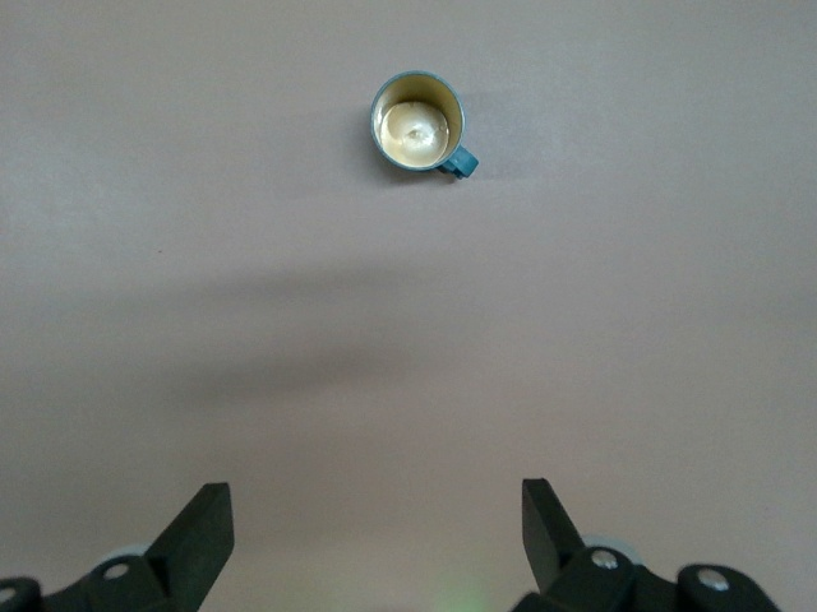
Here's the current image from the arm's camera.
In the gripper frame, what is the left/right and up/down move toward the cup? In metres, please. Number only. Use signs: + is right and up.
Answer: [0.02, 0.22]
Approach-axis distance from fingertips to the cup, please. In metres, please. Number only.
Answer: 0.38
